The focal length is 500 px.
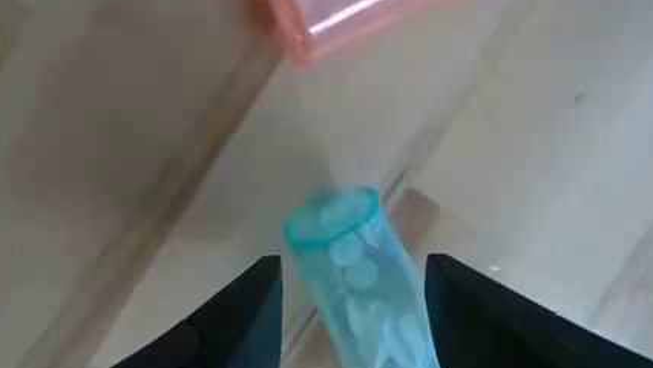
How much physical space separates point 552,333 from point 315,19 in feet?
0.239

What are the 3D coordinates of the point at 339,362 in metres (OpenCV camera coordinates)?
(0.003, 0.047, 0.130)

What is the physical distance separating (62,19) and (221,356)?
0.070 meters

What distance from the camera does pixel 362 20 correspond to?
108mm

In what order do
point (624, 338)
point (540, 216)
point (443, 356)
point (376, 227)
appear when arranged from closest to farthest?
point (443, 356) < point (376, 227) < point (540, 216) < point (624, 338)

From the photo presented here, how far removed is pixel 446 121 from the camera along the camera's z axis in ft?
0.398

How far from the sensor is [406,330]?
120 mm

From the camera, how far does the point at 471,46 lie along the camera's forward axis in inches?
4.65

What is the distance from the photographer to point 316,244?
113mm

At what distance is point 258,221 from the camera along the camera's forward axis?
11.3 centimetres

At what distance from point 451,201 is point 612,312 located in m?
0.075

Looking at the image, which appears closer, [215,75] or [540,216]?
[215,75]

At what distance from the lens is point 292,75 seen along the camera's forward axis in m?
0.107

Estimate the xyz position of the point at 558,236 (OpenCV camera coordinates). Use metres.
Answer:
(0.066, 0.015, 0.142)

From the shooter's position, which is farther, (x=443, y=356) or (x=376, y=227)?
(x=376, y=227)

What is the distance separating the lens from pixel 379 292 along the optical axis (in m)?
0.117

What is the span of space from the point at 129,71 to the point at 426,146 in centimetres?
6.9

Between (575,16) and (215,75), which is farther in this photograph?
(575,16)

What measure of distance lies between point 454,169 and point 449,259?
0.097ft

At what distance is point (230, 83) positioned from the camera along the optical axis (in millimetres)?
103

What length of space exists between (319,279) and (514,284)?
0.061 m

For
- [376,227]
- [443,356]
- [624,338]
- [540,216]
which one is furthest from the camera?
[624,338]

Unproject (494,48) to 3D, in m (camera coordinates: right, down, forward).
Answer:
(0.040, -0.033, 0.120)
